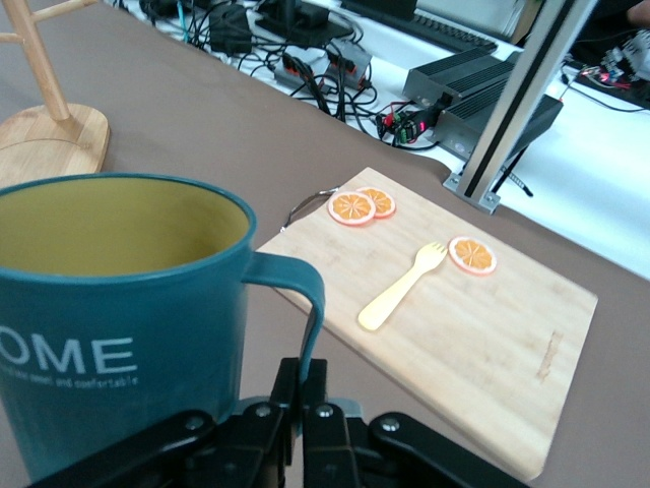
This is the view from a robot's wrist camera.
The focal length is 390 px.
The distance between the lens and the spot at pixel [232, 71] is 725 mm.
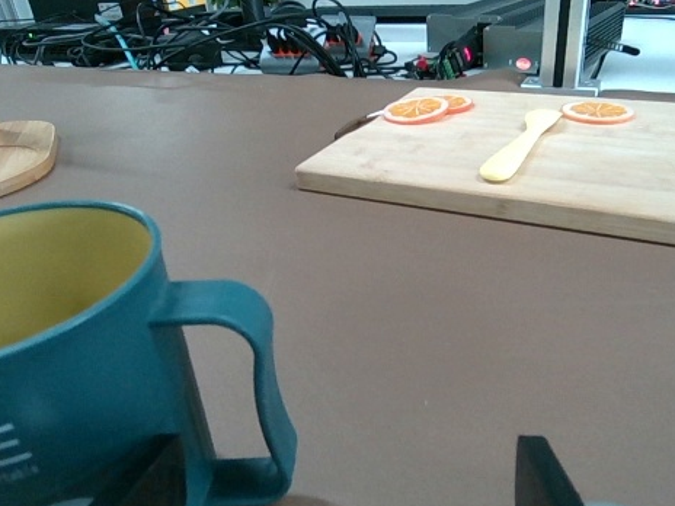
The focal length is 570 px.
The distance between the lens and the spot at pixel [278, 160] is 477 mm.
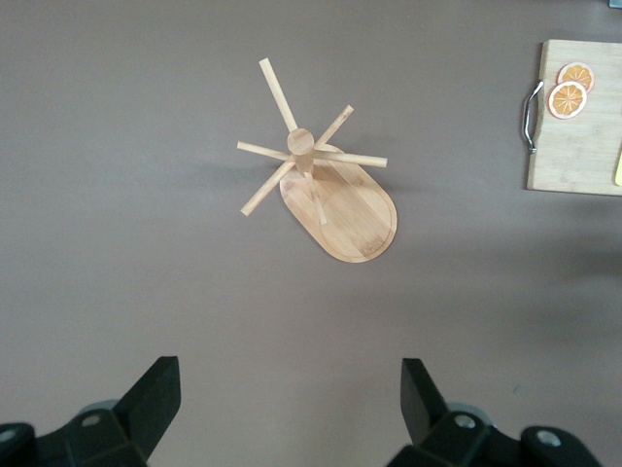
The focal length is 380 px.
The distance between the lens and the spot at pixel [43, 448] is 104 mm.
